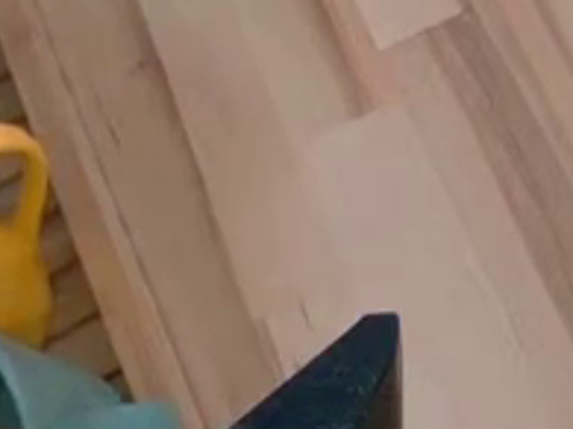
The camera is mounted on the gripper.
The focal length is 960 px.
Which one is more in the foreground, the surface at [553, 362] or the surface at [230, 13]? Answer: the surface at [553, 362]
What's the camera's distance to the surface at [324, 183]? I need it in meters. Answer: 0.405 m
If I drew a straight line from the surface at [174, 239] to the surface at [362, 371], how long would it be? I need it in meters. Answer: 0.333 m
Between the surface at [362, 371] and the surface at [512, 54], what's closest to the camera? Answer: the surface at [362, 371]
I'd like the distance from the camera to the surface at [13, 80]. I need it in meters. Answer: 0.470 m
